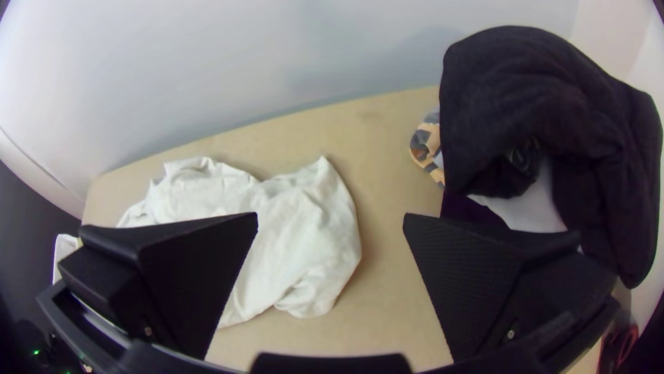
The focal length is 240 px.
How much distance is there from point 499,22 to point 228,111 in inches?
21.81

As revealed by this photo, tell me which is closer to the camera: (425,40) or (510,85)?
(510,85)

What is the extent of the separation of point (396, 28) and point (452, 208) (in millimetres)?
286

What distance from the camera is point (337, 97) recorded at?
0.44 meters

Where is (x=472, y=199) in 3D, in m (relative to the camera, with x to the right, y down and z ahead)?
(0.128, 0.037, 0.189)

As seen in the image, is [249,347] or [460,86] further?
[249,347]

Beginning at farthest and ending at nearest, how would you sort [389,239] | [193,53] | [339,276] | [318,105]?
[318,105] > [193,53] > [389,239] > [339,276]

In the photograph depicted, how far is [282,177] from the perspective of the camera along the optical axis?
317 mm

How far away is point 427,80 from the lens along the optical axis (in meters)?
0.42

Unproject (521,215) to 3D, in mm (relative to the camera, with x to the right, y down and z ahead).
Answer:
(144, 43, 135)

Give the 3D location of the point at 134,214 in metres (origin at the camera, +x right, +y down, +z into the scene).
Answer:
(-0.419, 0.117, 0.361)

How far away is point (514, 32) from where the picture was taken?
0.400 feet

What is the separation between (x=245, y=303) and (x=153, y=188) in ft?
0.80

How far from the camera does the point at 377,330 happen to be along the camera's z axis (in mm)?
210

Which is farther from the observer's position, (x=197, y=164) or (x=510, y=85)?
(x=197, y=164)

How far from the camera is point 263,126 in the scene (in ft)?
1.30

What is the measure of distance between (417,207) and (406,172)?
49 millimetres

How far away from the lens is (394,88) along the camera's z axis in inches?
17.09

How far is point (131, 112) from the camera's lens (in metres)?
0.36

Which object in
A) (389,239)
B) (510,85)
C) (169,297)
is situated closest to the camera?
(169,297)

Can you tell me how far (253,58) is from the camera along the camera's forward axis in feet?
1.13

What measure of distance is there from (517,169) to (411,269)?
0.17 meters

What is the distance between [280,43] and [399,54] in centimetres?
20.0
